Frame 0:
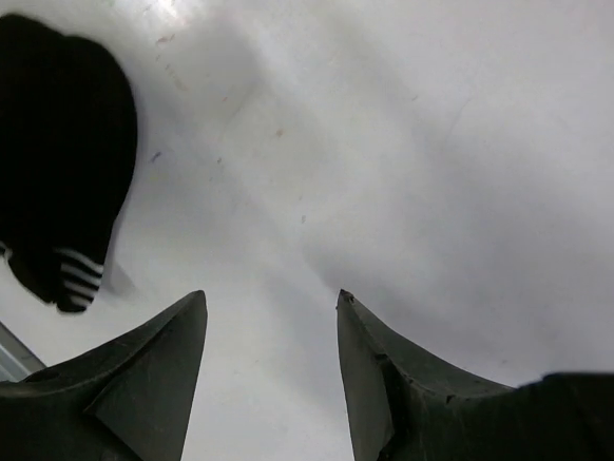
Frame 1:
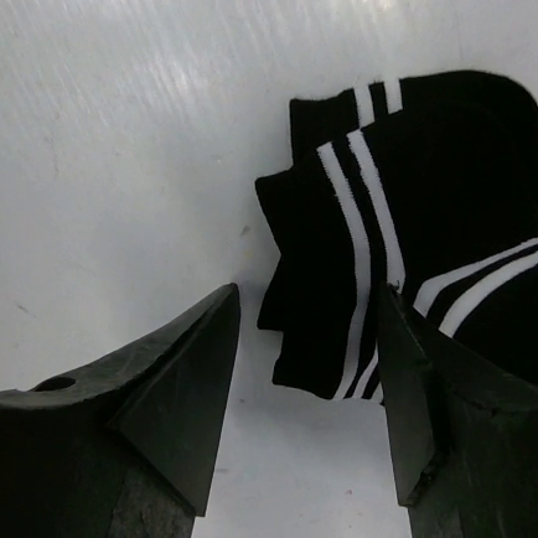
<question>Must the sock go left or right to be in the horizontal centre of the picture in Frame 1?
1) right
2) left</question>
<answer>2) left</answer>
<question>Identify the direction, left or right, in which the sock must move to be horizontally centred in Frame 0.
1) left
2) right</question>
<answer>2) right</answer>
